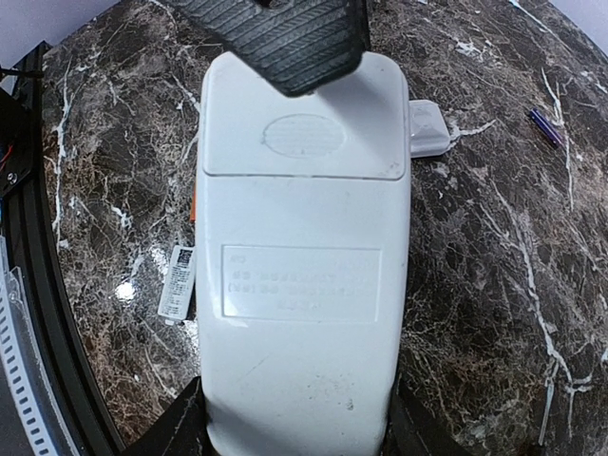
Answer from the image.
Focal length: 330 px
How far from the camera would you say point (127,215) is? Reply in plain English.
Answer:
From the lens, point (127,215) is about 25.4 cm away.
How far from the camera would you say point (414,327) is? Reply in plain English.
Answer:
From the lens, point (414,327) is about 20.5 cm away.
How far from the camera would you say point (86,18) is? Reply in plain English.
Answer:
From the lens, point (86,18) is about 37.6 cm away.
